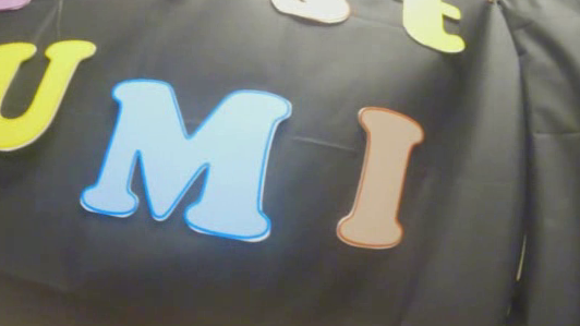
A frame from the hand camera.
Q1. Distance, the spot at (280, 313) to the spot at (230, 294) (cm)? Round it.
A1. about 10 cm

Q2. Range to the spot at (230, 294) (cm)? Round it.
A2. about 55 cm

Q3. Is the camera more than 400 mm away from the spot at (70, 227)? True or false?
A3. true

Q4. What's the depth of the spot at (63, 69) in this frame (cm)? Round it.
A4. about 61 cm

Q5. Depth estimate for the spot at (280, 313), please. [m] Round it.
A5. about 0.57 m

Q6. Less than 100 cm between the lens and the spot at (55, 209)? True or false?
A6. true

